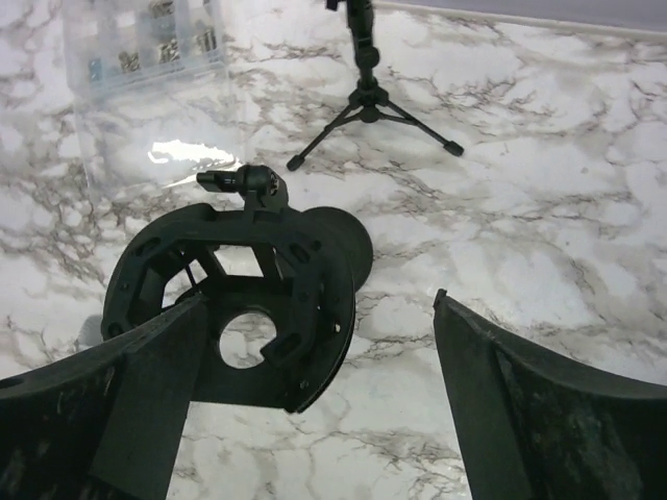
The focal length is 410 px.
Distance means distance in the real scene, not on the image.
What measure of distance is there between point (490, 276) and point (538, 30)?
30.1 centimetres

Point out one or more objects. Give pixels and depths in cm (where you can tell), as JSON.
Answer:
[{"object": "empty shock mount", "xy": [240, 302], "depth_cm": 21.6}, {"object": "clear plastic box", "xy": [146, 42]}]

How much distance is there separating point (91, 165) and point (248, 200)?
0.442 m

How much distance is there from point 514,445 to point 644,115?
51.9 cm

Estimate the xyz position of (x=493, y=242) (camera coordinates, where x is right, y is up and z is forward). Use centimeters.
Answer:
(17.3, 1.1, 44.8)

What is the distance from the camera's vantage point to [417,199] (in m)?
0.466

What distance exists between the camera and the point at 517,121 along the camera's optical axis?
1.528 ft

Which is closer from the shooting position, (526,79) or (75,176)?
(526,79)

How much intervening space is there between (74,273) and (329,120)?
36.8 cm

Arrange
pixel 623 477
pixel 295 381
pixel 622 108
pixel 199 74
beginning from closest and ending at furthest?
pixel 623 477 < pixel 295 381 < pixel 622 108 < pixel 199 74

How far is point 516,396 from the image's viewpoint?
7.8 centimetres

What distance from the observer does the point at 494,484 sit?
88mm

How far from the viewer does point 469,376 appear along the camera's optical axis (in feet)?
0.334

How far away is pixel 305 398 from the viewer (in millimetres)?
178

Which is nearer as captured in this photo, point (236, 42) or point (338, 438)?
point (338, 438)

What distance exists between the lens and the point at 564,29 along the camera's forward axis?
0.477m

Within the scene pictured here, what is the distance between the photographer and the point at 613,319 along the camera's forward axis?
42.1 cm

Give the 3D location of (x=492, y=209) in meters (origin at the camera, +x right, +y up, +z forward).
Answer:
(0.174, 0.047, 0.454)
